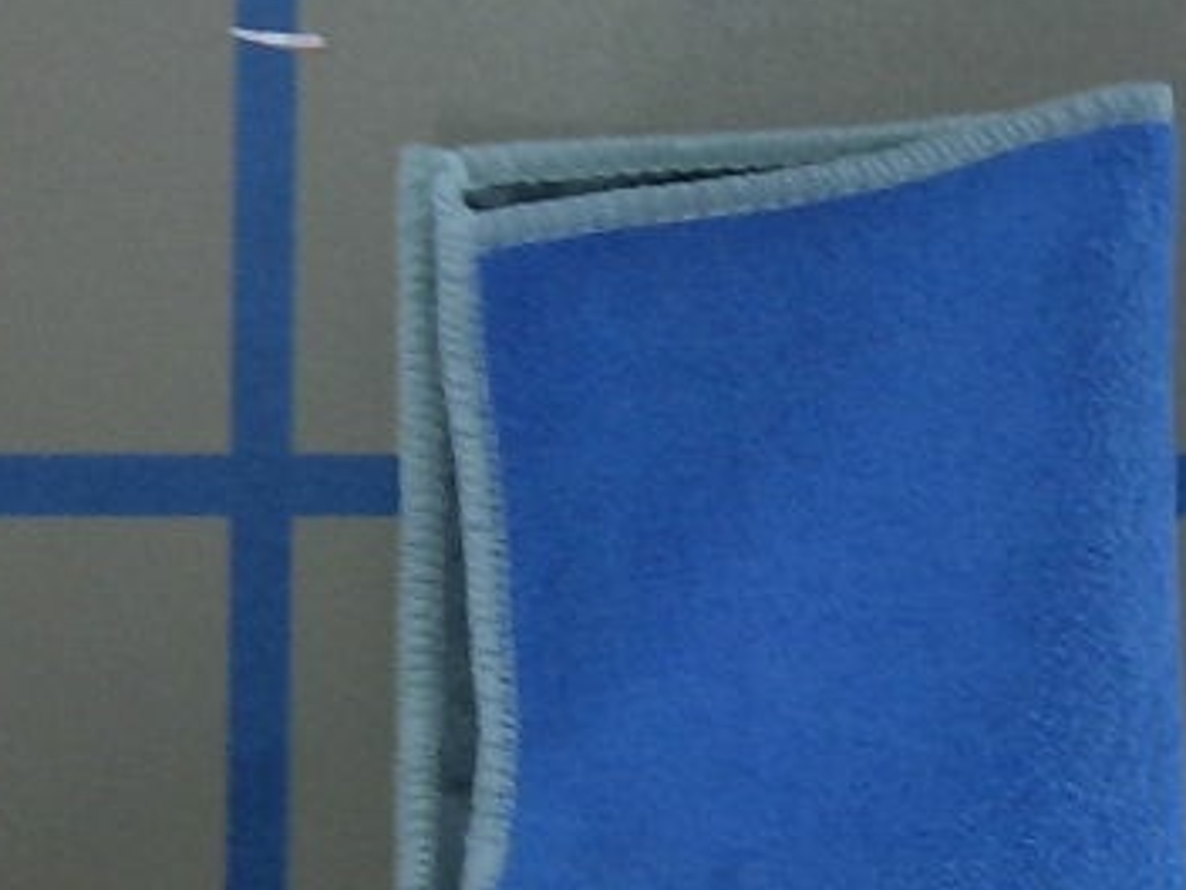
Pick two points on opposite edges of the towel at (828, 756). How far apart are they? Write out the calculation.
Actual size ≈ 12.3 cm
Endpoints: (399, 756), (1184, 756)
Apparent size = 1184 − 399 = 785 px
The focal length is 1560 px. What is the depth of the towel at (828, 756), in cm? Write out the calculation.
Depth = focal length × actual size ÷ apparent size = 1560 × 12.3 ÷ 785 = 24.4 cm
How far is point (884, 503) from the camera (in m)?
0.242
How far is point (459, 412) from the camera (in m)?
0.242
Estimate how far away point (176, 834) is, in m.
0.254
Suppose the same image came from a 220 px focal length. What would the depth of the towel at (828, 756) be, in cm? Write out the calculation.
Depth = focal length × actual size ÷ apparent size = 220 × 12.3 ÷ 785 = 3.4 cm
